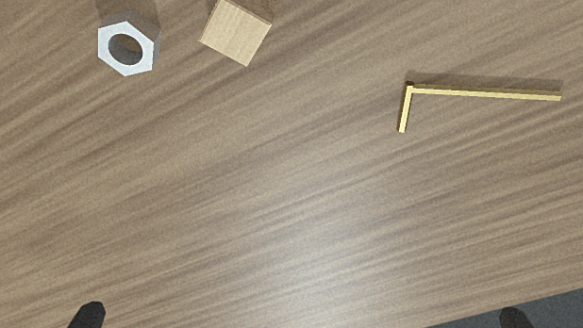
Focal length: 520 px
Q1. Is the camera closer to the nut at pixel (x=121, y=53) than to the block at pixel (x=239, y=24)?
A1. no

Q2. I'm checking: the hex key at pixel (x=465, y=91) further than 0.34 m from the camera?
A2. no

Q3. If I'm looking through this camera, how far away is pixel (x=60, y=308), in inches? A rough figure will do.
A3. It's about 16 in away.

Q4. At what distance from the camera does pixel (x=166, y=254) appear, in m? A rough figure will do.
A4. That's 0.36 m.

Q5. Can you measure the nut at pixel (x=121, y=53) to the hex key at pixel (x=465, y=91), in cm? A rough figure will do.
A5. Around 17 cm, point to point.

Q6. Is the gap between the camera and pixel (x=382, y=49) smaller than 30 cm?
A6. yes

